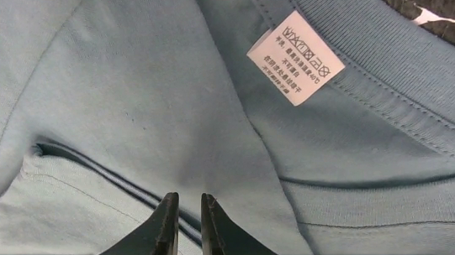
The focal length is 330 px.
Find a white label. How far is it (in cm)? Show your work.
Position in the image: (291, 54)
Opposite edges: (270, 31), (319, 86)
Span in pixels = √((319 - 270)² + (86 - 31)²) = 74 px
Physical span ≈ 2.5 cm
Depth = focal length × physical span / span in pixels = 330 × 2.5 / 74 = 11.1 cm
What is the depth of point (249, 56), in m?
0.109
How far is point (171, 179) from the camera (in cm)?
16.2
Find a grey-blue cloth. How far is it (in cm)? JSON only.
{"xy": [108, 56], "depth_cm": 13.4}
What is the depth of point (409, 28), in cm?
10.1
